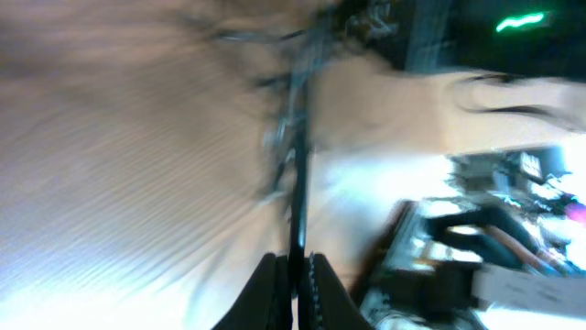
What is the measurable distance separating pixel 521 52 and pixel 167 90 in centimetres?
25.9

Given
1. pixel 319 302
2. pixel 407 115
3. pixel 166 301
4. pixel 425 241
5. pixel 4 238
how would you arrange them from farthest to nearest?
pixel 407 115 > pixel 425 241 > pixel 166 301 > pixel 4 238 > pixel 319 302

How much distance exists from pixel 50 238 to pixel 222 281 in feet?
0.483

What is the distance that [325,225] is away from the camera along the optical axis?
418 mm

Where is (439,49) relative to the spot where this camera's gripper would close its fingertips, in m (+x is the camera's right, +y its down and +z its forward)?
(0.083, -0.100, 0.074)

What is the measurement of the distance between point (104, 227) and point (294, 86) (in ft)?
0.893

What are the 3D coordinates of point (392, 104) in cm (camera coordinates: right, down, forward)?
(20.1, -12.5, 61.5)

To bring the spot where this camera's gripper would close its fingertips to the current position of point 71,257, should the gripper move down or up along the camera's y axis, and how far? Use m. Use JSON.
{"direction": "down", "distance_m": 0.031}

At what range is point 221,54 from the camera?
315mm

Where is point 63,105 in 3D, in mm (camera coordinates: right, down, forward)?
(-166, -43, 211)

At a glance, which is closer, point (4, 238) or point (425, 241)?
point (4, 238)

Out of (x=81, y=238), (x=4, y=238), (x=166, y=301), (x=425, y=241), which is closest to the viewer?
(x=4, y=238)

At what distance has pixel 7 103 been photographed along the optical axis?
190 mm

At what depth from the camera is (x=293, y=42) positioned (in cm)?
40.4

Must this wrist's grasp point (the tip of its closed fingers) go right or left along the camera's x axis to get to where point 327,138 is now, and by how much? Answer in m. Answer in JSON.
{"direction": "right", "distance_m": 0.048}

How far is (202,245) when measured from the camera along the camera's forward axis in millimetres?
279

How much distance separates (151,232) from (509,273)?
0.389 m

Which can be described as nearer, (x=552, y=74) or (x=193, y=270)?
(x=552, y=74)

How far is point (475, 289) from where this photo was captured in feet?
1.175

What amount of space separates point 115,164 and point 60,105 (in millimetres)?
54

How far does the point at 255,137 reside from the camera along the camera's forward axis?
1.113 feet

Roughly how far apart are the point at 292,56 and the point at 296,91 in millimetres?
48

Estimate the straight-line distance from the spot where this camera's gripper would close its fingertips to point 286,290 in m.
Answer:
0.018

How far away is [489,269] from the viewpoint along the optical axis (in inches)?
14.26

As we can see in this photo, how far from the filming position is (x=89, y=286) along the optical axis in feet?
0.695

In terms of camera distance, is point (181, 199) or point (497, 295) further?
point (497, 295)

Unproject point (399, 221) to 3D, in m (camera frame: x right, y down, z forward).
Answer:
(0.202, 0.109, 0.576)
